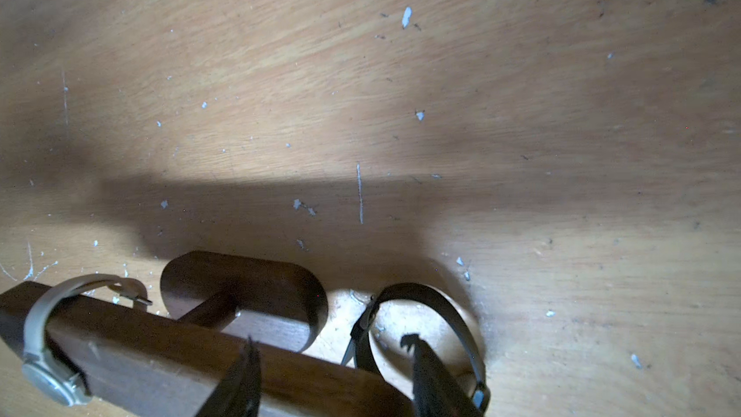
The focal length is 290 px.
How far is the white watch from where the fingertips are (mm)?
146 mm
